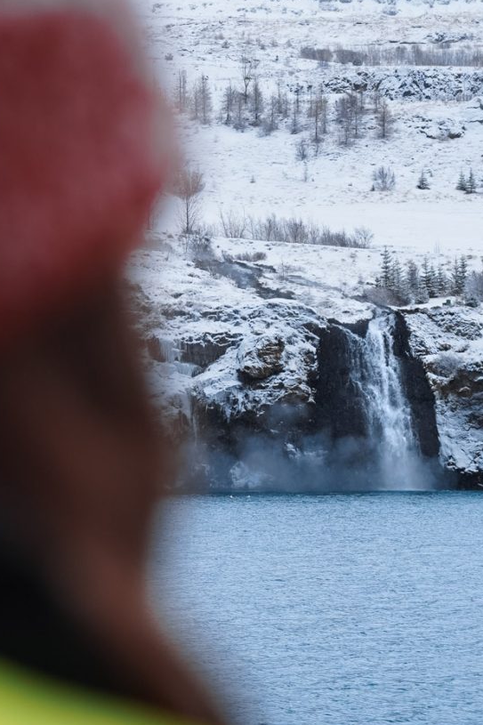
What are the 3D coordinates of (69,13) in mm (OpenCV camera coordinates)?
(-97, -197, 890)

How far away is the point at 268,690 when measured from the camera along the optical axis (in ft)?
66.2

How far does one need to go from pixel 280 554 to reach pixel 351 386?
1632cm

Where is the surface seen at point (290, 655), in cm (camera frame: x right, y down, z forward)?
(72, 428, 2269)

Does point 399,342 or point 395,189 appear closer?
point 399,342

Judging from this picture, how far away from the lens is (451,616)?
25985 mm

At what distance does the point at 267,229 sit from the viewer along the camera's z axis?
224ft

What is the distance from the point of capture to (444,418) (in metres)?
49.0

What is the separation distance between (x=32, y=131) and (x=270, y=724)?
16.5m

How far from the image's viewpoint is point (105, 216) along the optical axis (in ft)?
2.88

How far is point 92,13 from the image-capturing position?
91 centimetres

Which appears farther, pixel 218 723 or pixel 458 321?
pixel 458 321

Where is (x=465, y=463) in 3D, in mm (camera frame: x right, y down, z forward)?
(7099, 3182, 49153)

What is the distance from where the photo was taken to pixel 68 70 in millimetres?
886

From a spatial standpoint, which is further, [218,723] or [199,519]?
[199,519]

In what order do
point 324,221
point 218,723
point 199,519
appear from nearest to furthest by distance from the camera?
point 218,723, point 199,519, point 324,221

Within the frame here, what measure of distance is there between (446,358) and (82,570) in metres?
49.0

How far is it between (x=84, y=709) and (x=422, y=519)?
132 feet

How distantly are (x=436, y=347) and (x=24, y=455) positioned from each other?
49223 millimetres

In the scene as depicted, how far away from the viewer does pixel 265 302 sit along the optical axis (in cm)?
4984

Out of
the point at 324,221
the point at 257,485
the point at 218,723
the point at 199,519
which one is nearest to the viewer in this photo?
the point at 218,723

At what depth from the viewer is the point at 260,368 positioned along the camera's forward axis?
1891 inches

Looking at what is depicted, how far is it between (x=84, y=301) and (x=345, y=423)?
48.6 meters
